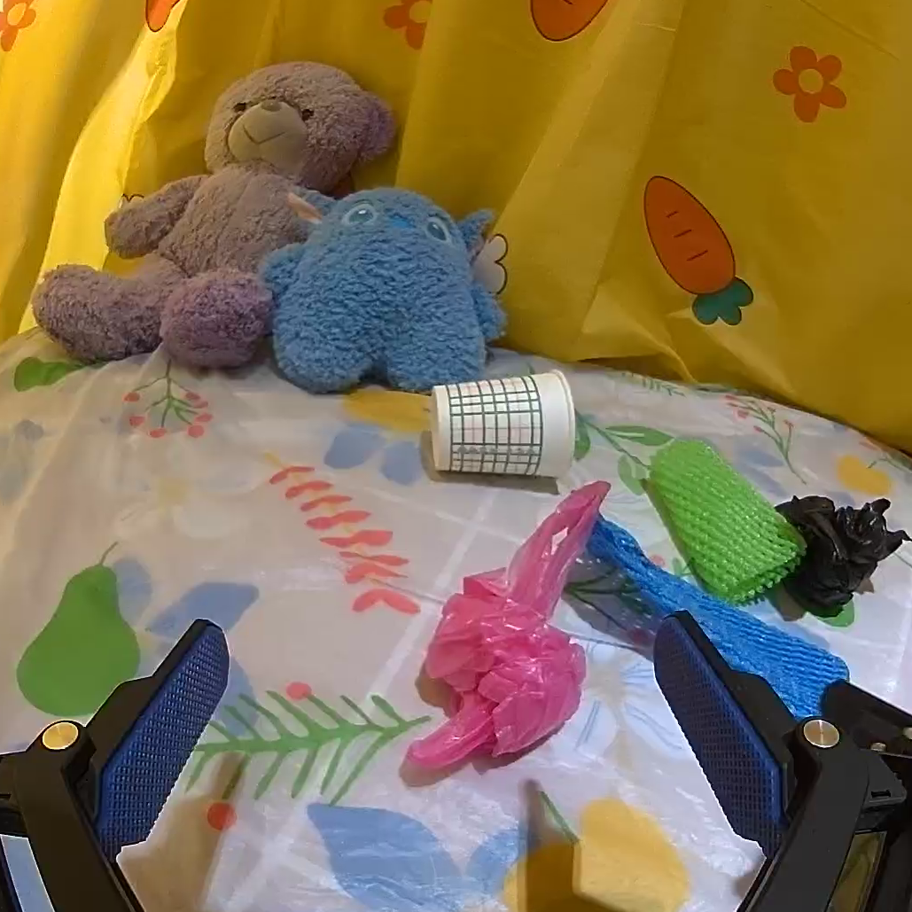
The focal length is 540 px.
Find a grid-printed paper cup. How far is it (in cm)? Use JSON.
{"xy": [514, 426], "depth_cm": 29.9}
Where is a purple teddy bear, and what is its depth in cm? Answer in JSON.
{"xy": [292, 126], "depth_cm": 41.4}
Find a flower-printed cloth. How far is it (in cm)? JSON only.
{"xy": [16, 602], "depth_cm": 18.2}
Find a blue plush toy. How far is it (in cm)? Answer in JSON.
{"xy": [381, 294], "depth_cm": 38.0}
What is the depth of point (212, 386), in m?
0.365
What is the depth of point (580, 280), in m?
0.410
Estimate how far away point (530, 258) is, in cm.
41.9
